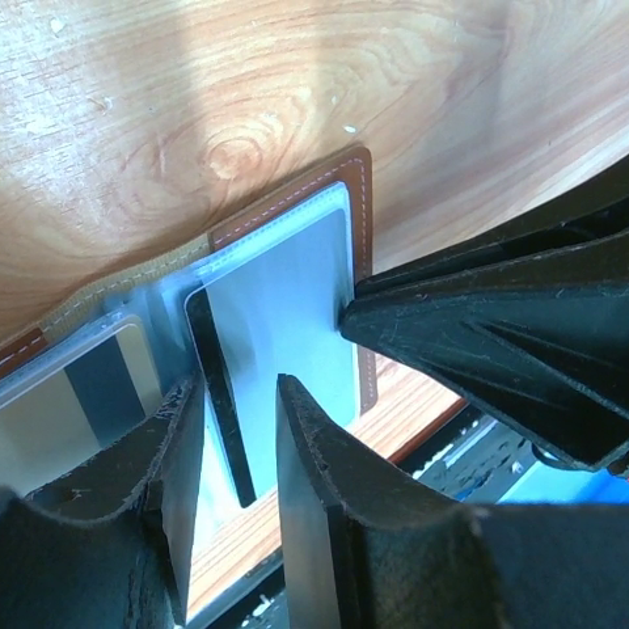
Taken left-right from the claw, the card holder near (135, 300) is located 2.4 centimetres left.
